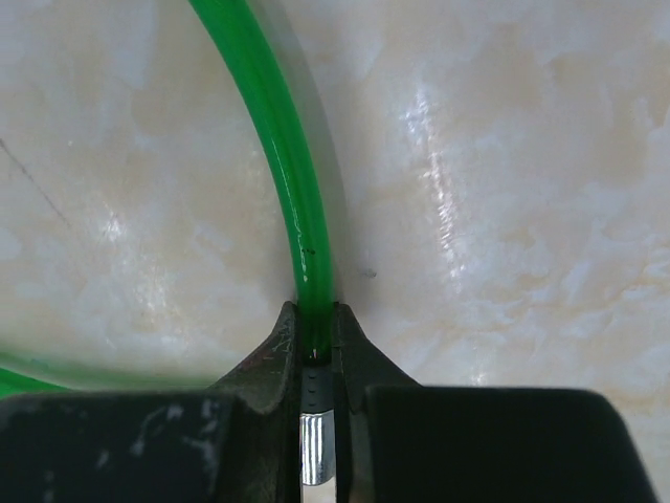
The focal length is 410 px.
what's the real distance the point at column 465, row 141 to the point at column 618, row 381
Answer in cm.
Answer: 12.2 centimetres
what's the real distance the point at column 63, row 63 to the point at column 28, row 301
Answer in cm.
Answer: 8.8 centimetres
what's the real distance the point at column 439, row 183 to the point at column 66, row 159
Answer in cm.
Answer: 12.0 centimetres
